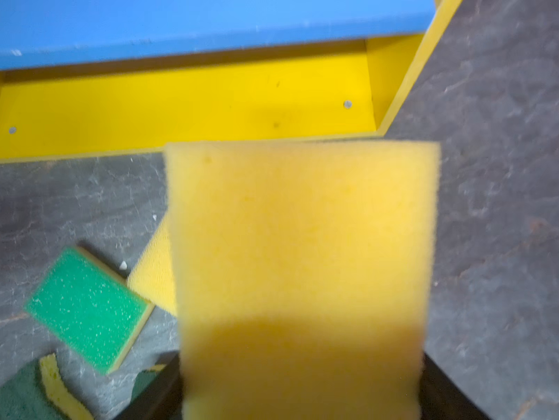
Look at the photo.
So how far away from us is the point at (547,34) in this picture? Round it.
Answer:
28cm
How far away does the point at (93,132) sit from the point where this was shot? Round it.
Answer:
31cm
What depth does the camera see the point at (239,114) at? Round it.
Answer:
29cm
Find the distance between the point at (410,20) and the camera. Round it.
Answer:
14cm
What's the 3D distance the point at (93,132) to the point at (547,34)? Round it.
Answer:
59cm
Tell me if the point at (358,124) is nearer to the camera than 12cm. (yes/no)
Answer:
No
